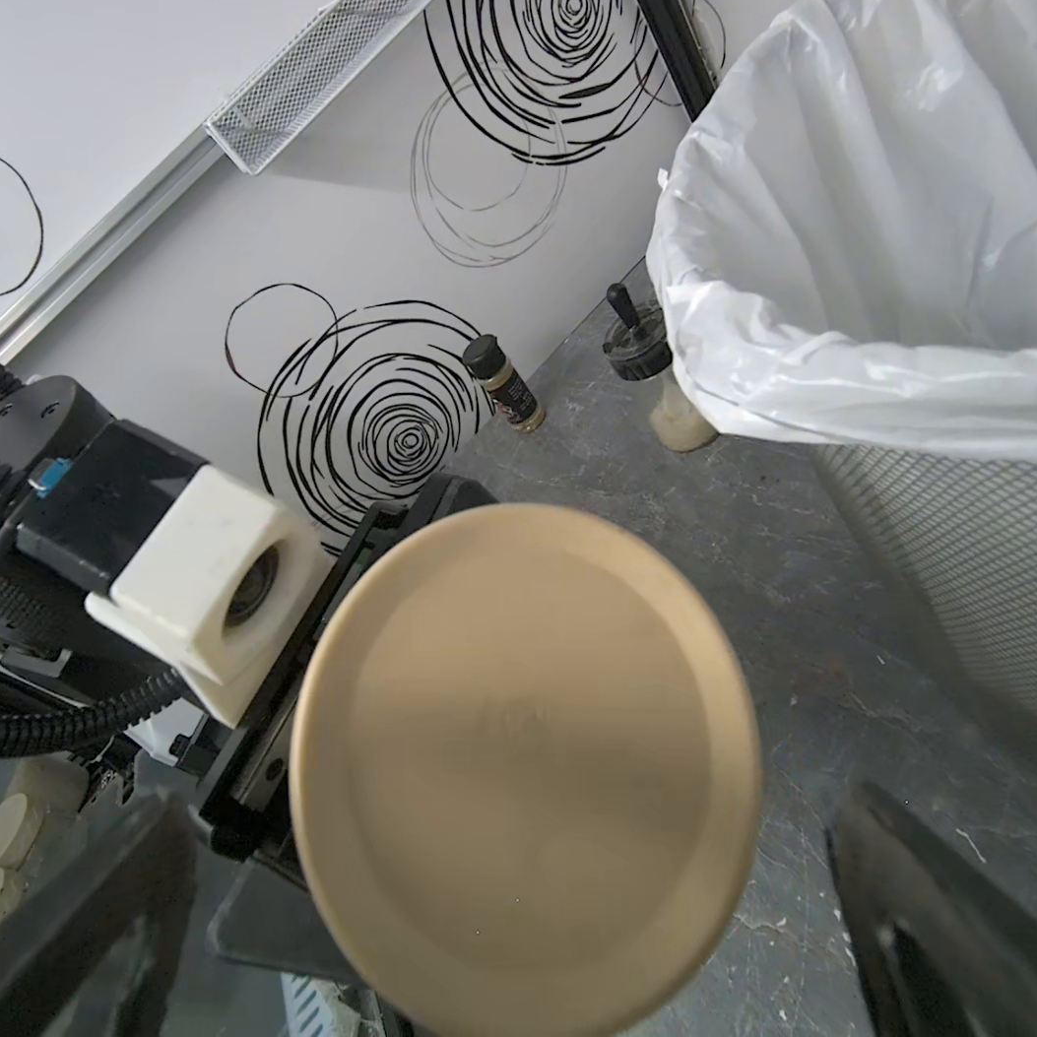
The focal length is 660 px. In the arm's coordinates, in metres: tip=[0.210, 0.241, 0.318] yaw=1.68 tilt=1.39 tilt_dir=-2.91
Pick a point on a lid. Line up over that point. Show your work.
Lid: at (528, 765)
Where the gripper would land: (549, 841)
Error right in the picture: about -0.001 m
Error up in the picture: about 0.009 m
Picture right, in the arm's axes = (cos(yaw), sin(yaw)) = (cos(1.68), sin(1.68)) = (-0.109, 0.994)
Picture up, in the arm's axes = (-sin(yaw), cos(yaw)) = (-0.994, -0.109)
Move = error right * picture right + error up * picture up = -0.001 * (-0.109, 0.994) + 0.009 * (-0.994, -0.109) = (-0.009, -0.002) m
Target = tip + move = (0.210, 0.241) + (-0.009, -0.002) = (0.201, 0.239) m
Distance to move = sqrt((-0.009)^2 + (-0.002)^2) = 0.009 m
Lined up before moving (within 0.02 m)? 0.009 < 0.02, so yes
